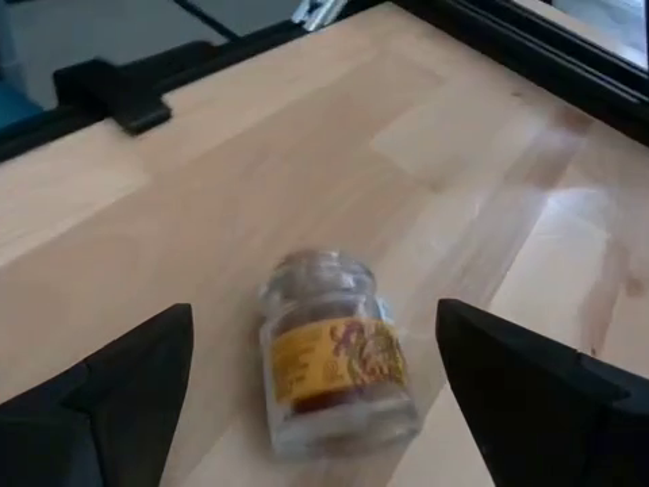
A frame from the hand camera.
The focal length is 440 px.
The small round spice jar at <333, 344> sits 1.2 cm from the gripper's fingertips.
